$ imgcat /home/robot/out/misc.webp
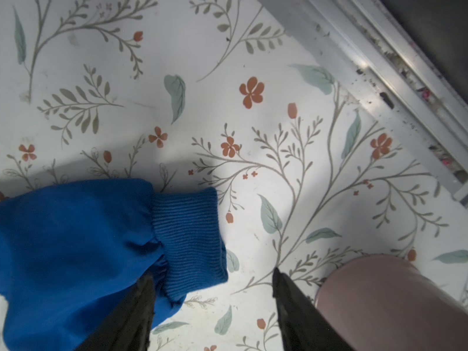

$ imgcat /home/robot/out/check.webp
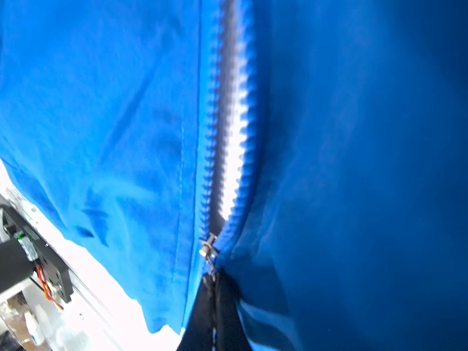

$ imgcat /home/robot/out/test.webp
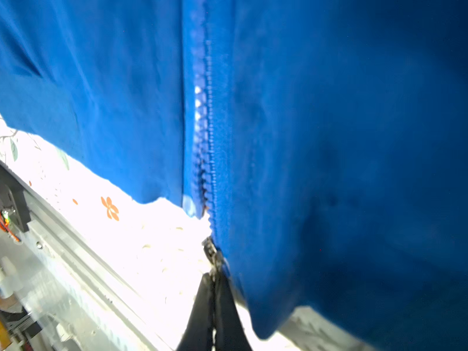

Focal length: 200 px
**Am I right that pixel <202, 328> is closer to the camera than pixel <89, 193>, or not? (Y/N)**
Y

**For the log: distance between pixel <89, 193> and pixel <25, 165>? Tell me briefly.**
Best guess: 0.108 m.

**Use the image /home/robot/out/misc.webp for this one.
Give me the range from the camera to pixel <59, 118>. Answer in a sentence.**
Its depth is about 0.123 m.

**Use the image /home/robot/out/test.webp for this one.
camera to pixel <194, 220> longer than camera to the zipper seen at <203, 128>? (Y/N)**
Y

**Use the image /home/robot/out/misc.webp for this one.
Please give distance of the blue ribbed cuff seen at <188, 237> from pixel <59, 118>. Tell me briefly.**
About 0.114 m.

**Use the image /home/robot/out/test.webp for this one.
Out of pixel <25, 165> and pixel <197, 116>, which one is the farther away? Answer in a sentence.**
Pixel <25, 165> is further away.

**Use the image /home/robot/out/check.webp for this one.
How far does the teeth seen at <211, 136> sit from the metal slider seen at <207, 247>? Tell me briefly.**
Best guess: 0.044 m.

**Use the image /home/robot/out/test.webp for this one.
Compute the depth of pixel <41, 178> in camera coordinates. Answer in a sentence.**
I'd say 0.164 m.

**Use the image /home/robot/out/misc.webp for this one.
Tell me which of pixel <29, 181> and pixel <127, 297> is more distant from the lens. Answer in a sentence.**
Pixel <29, 181> lies farther out.

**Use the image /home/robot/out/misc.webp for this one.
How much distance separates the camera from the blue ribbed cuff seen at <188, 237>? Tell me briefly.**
About 0.121 m.

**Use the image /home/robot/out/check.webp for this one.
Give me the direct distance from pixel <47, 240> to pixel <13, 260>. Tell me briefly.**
Roughly 0.071 m.

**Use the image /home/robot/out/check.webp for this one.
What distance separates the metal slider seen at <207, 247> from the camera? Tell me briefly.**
Around 0.082 m.

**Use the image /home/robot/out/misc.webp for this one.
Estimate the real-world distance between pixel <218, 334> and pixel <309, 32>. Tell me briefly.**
roughly 0.232 m

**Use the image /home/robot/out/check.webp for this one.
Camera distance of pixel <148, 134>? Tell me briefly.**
0.072 m from the camera.

